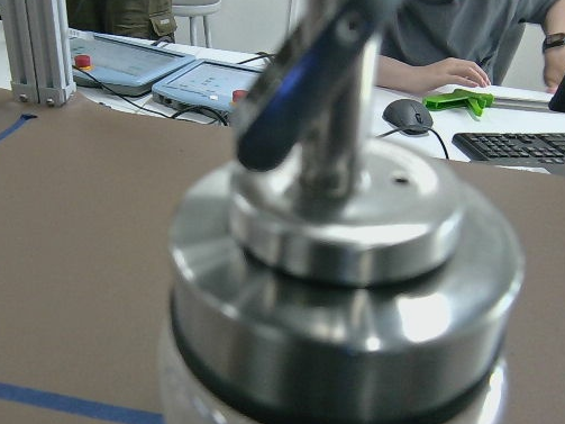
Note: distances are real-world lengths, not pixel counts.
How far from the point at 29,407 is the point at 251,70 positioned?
86.1 cm

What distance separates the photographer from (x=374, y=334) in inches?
6.18

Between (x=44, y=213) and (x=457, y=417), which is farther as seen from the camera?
(x=44, y=213)

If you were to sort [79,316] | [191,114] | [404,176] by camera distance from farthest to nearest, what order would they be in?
[191,114] → [79,316] → [404,176]

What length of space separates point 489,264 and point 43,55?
1.751ft

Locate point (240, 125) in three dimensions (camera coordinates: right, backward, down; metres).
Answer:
(-0.012, -0.144, -0.024)

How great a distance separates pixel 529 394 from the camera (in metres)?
0.322

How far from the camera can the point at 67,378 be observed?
0.952 feet

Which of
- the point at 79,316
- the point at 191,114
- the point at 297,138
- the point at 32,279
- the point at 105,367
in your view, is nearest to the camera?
the point at 297,138

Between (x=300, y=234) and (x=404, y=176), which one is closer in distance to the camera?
(x=300, y=234)

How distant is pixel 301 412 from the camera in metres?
0.166

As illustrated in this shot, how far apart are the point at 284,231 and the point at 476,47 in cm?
110.8

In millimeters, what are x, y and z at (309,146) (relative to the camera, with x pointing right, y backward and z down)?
(9, -167, -21)

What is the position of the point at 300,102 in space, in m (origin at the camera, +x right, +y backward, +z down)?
(0.005, -0.140, -0.029)

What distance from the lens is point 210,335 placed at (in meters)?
0.168

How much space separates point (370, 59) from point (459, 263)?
0.083 metres

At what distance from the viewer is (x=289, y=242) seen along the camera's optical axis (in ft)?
0.530

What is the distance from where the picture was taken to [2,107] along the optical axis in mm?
592

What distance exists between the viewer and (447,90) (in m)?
1.078

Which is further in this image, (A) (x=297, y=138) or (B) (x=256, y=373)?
(B) (x=256, y=373)

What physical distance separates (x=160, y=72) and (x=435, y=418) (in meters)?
0.902

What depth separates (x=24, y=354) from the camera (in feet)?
0.984

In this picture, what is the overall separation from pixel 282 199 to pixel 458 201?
0.064 meters
